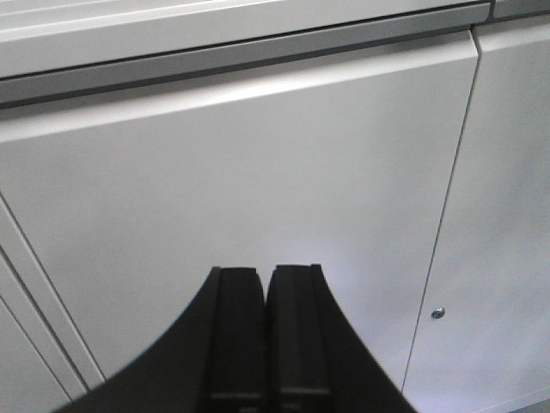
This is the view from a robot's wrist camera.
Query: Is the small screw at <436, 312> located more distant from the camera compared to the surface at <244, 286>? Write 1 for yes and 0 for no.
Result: 1
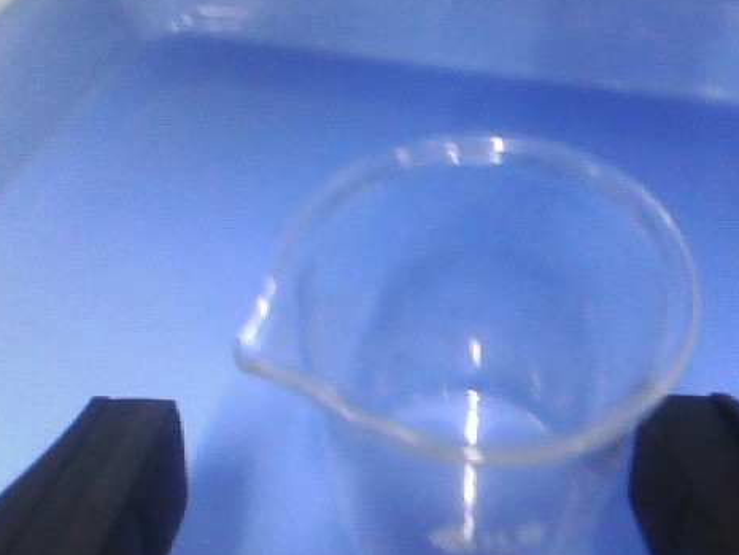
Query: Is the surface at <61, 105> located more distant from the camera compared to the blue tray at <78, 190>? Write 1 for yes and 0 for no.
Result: 1
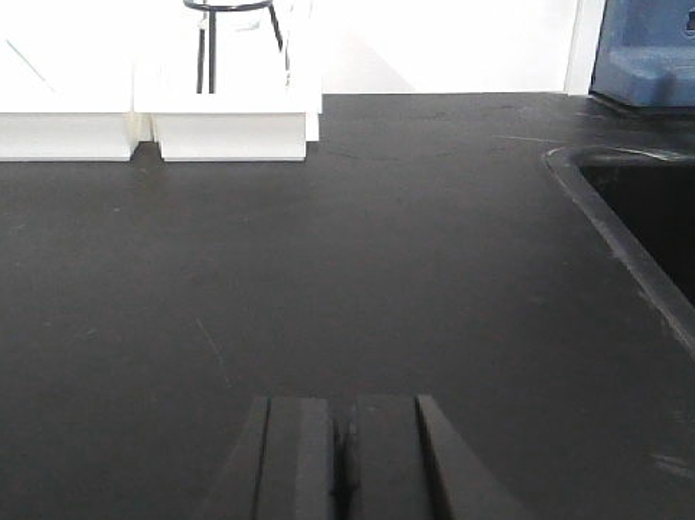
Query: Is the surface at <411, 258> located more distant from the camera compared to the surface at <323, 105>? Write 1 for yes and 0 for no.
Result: 0
